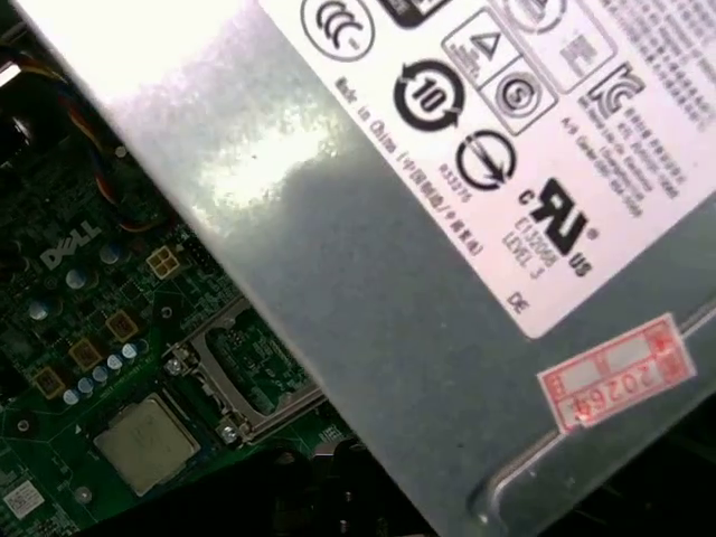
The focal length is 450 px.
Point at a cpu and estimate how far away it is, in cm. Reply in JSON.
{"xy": [145, 445], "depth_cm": 17.8}
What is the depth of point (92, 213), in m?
0.18
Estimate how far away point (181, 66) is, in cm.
4.2
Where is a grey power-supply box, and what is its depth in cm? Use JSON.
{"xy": [448, 224], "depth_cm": 4.3}
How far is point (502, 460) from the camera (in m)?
0.04
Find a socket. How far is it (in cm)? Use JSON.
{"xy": [253, 374], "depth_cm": 18.5}
